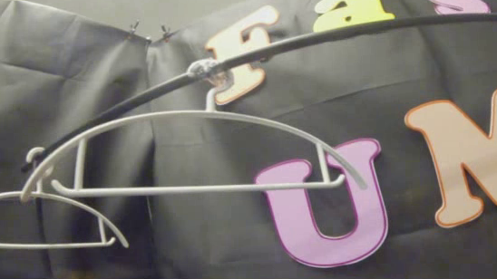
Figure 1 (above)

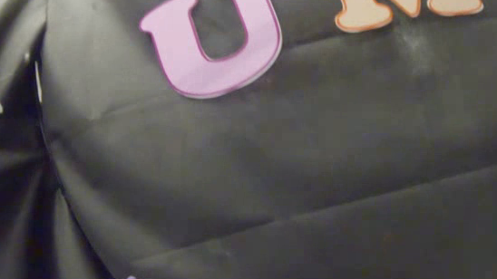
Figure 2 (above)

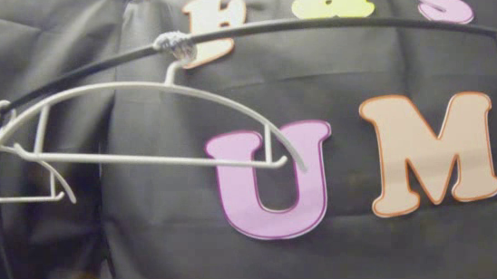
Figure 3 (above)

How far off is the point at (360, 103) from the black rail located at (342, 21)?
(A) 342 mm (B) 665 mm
A

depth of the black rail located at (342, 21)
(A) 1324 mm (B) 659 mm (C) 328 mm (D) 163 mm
C

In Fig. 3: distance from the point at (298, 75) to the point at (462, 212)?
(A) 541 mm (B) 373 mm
A

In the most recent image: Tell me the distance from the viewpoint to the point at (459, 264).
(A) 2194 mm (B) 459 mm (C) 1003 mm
B

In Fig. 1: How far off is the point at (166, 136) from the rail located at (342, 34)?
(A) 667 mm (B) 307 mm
A

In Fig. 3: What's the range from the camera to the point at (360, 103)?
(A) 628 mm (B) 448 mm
A

